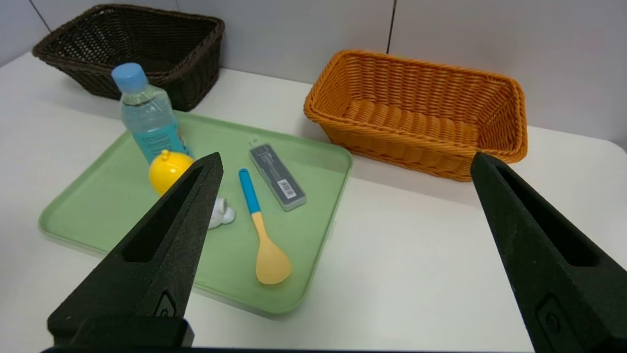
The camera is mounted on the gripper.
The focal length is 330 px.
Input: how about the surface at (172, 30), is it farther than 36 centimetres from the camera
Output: yes
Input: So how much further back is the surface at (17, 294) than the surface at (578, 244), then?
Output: about 30.7 centimetres
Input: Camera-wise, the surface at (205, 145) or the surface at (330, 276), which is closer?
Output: the surface at (330, 276)
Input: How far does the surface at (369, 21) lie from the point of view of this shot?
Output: about 51.3 centimetres
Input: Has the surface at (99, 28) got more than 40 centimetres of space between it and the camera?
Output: yes
